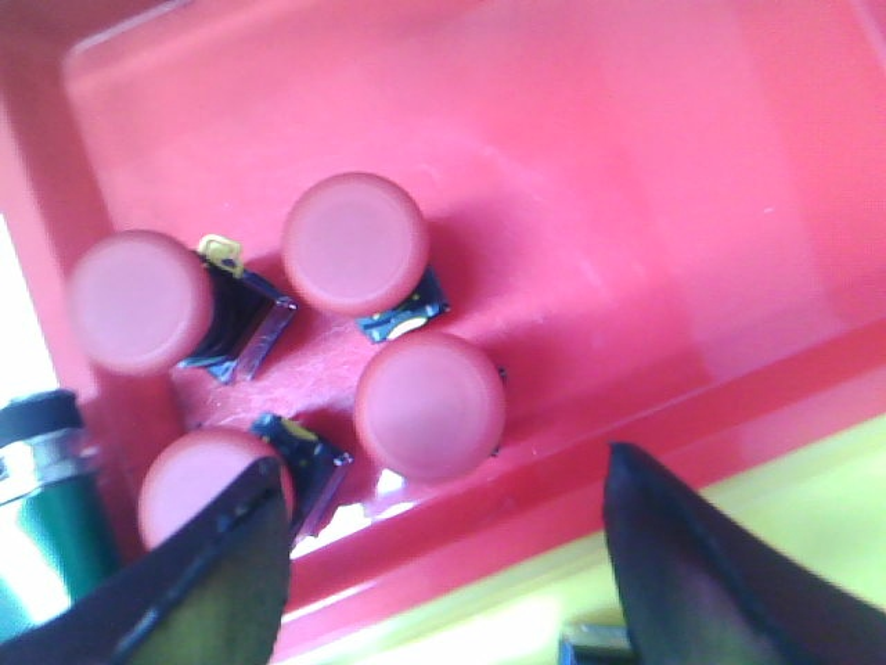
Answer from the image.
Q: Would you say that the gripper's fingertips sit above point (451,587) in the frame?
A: yes
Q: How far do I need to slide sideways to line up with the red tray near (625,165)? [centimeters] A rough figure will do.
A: 6 centimeters to the right
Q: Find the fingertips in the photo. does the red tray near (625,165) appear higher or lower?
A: higher
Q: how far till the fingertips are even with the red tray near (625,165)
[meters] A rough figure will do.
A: 0.16 meters
